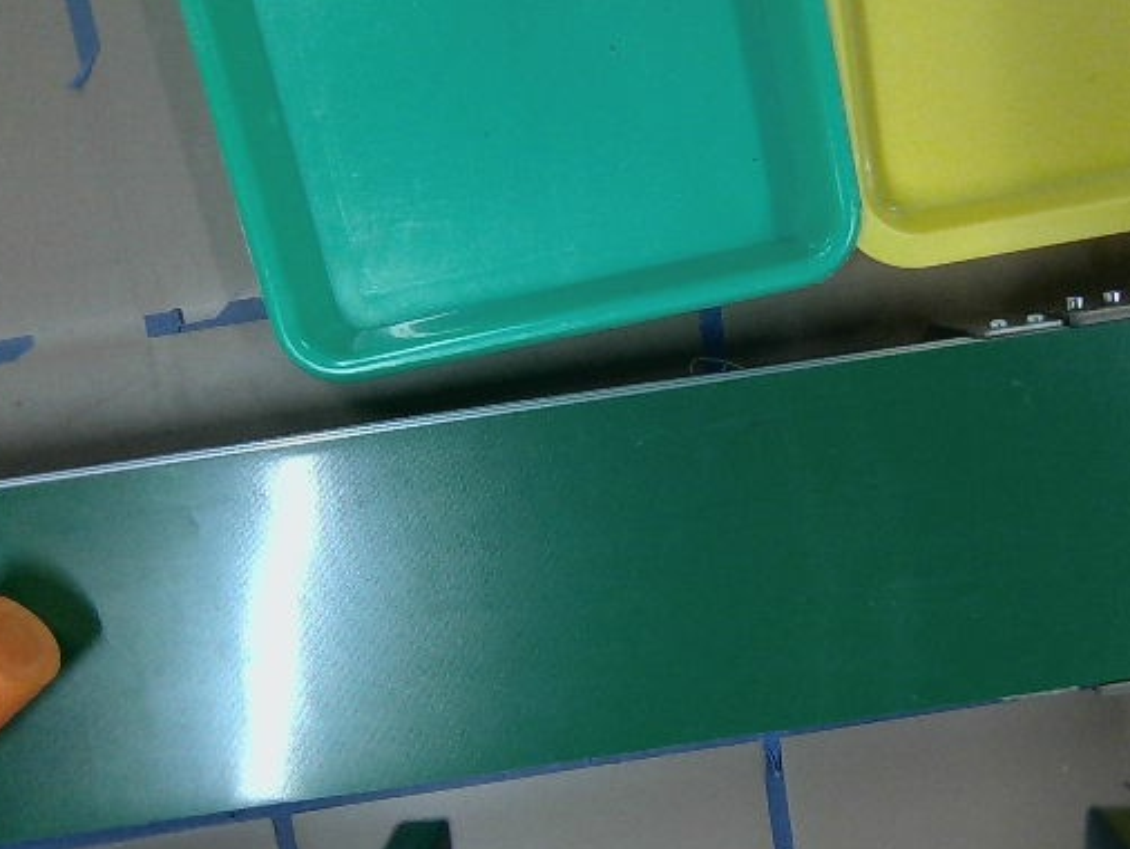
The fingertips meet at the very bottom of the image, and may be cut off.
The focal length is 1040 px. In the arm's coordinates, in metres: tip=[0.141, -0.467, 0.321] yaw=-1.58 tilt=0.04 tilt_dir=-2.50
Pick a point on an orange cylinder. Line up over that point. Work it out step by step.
Orange cylinder: at (14, 653)
Where the gripper would land: (702, 518)
Offset right in the picture ≈ -0.265 m
Offset up in the picture ≈ -0.043 m
Picture right, in the arm's axes = (cos(yaw), sin(yaw)) = (cos(-1.58), sin(-1.58)) = (-0.009, -1.000)
Picture up, in the arm's axes = (-sin(yaw), cos(yaw)) = (1.000, -0.009)
Move = offset right × picture right + offset up × picture up = -0.265 × (-0.009, -1.000) + (-0.043) × (1.000, -0.009) = (-0.041, 0.265) m
New position = tip + move = (0.141, -0.467) + (-0.041, 0.265) = (0.100, -0.202) m
Length of the move = √((-0.041)² + 0.265²) = 0.268 m
Lined up before the move (within 0.02 m)? 0.268 ≥ 0.02, so no
